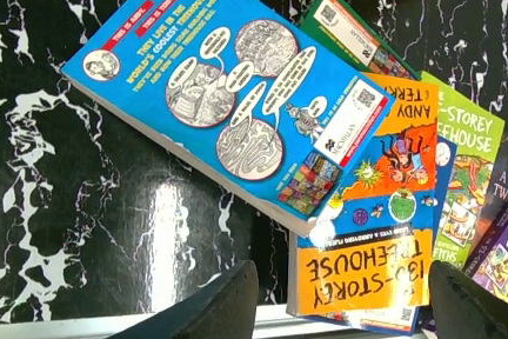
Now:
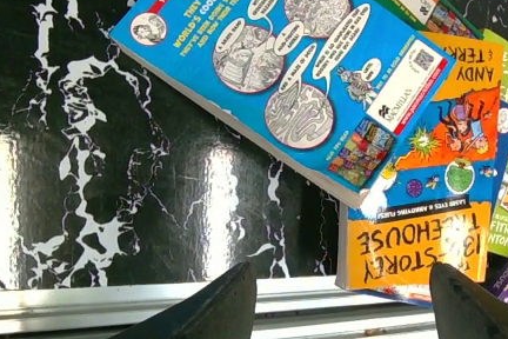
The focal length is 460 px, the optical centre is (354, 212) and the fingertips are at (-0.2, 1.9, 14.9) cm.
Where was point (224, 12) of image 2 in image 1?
[176, 51]
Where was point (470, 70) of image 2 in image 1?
[409, 107]
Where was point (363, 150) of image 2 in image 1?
[311, 181]
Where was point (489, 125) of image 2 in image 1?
[428, 158]
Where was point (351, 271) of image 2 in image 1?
[301, 297]
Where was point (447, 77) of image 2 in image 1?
[388, 113]
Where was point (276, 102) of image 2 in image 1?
[227, 135]
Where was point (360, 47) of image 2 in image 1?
[307, 86]
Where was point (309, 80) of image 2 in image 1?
[259, 116]
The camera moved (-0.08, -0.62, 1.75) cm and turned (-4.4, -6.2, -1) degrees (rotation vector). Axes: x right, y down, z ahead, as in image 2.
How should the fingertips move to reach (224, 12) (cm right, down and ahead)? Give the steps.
Same point in image 1: (176, 51)
Lens distortion: small
Corrected for the turn = (176, 51) rotated by (4.4, 6.2, 1) degrees = (230, 14)
Parallax in x = 230 − 224 = 6 px, too small to triangulate
Depth ≈ 30.4 cm
Right of the camera ≈ -8.7 cm
Down from the camera ≈ -13.4 cm
Offset = (right, down, depth) − fingertips = (-8.7, -13.4, 30.4) − (-0.2, 1.9, 14.9) = (-8.5, -15.3, 15.5) cm
Between the fingers? no
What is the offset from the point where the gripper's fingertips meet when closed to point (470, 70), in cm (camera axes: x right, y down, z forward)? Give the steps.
Same point in image 1: (409, 107)
Lens distortion: small
Corrected for the turn = (409, 107) rotated by (4.4, 6.2, 1) degrees = (464, 68)
Parallax in x = 464 − 470 = -6 px, too small to triangulate
Depth ≈ 36.3 cm
Right of the camera = (x − centre x) × depth / focal length = (470 − 354) × 36.3 / 460 = 9.2 cm
Down from the camera = (y − centre y) × depth / focal length = (70 − 212) × 36.3 / 460 = -11.2 cm
Offset = (right, down, depth) − fingertips = (9.2, -11.2, 36.3) − (-0.2, 1.9, 14.9) = (9.4, -13.1, 21.4) cm
Between the fingers? no
